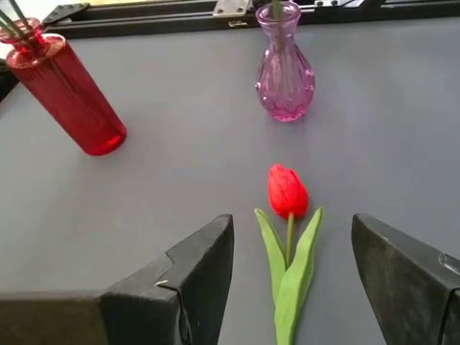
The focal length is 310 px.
* **Euclidean distance to the red vase at (44, 63) from fingertips:** 10 in
* **gripper approach distance the purple vase at (285, 85):** 8 in
* **remaining stroke from the jaw tips to the stem at (291, 215):** 5 in
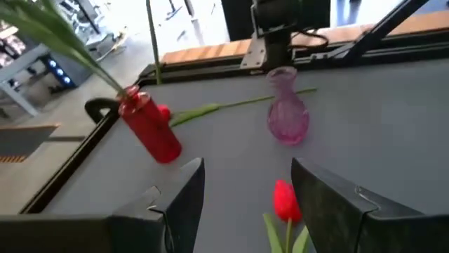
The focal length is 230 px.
* **Euclidean distance to the red vase at (139, 112) from fingertips:** 10 in
* **gripper approach distance the pink vase at (287, 119):** 8 in
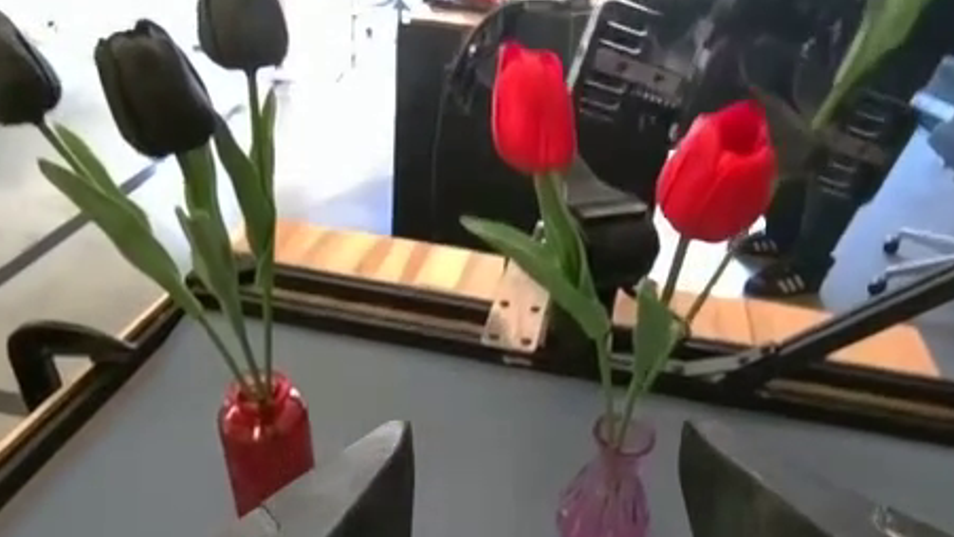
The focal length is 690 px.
* **Euclidean distance to the purple vase at (601, 506) from fingertips:** 13 in
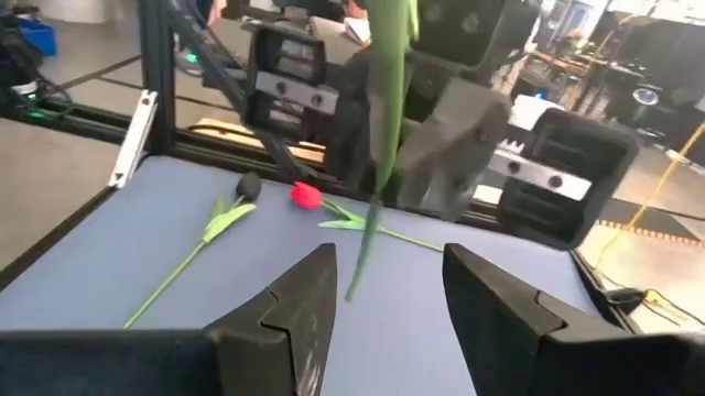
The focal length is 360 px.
* **Euclidean distance to the stem at (202, 245) from fingertips:** 16 in
